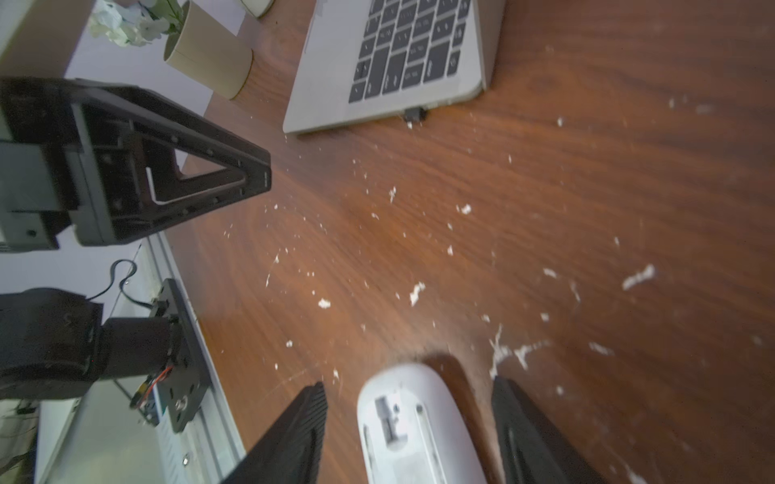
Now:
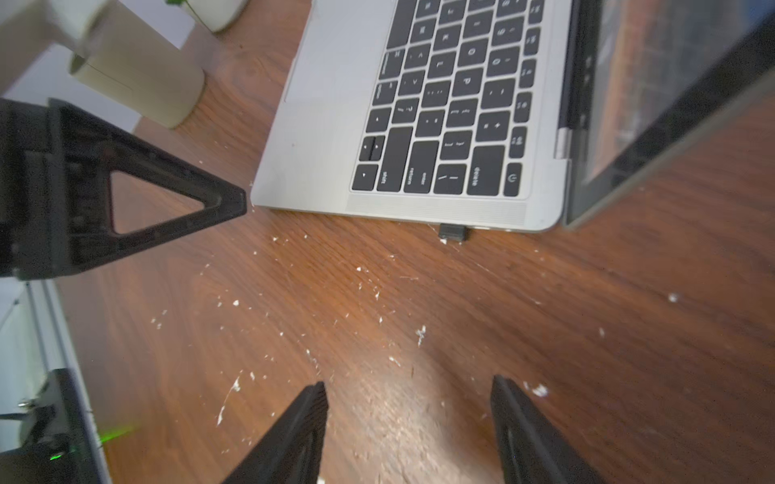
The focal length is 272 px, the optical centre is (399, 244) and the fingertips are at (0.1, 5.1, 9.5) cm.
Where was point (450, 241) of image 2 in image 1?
[414, 124]
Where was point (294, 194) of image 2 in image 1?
[310, 118]
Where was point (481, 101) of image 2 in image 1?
[437, 11]
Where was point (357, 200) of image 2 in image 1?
[352, 109]
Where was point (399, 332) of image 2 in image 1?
[378, 196]
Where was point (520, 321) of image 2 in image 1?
[456, 166]
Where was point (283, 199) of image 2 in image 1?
[304, 123]
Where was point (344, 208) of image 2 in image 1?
[343, 117]
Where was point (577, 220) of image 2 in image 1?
[498, 84]
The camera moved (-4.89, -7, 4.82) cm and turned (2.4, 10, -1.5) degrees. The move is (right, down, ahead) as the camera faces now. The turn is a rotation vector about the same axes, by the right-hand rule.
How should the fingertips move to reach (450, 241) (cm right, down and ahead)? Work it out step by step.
In image 1: (414, 124)
Lens distortion: small, but non-square pixels can throw off triangulation
Depth by eye ≈ 14.8 cm
Right of the camera = (x - centre x) * depth / focal length = (450 - 399) * 14.8 / 272 = 2.8 cm
Down from the camera = (y - centre y) * depth / focal length = (241 - 244) * 14.8 / 272 = -0.2 cm
Offset = (right, down, depth) - fingertips = (2.8, -0.2, 14.8) - (0.1, 5.1, 9.5) = (2.7, -5.3, 5.3) cm
Between the fingers? no
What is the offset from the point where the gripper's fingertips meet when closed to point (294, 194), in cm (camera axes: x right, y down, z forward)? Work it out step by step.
In image 1: (310, 118)
Lens distortion: small, but non-square pixels can throw off triangulation
Depth by eye ≈ 19.7 cm
Right of the camera ≈ -7.7 cm
Down from the camera ≈ -3.4 cm
Offset = (right, down, depth) - fingertips = (-7.7, -3.4, 19.7) - (0.1, 5.1, 9.5) = (-7.8, -8.5, 10.2) cm
Between the fingers? no
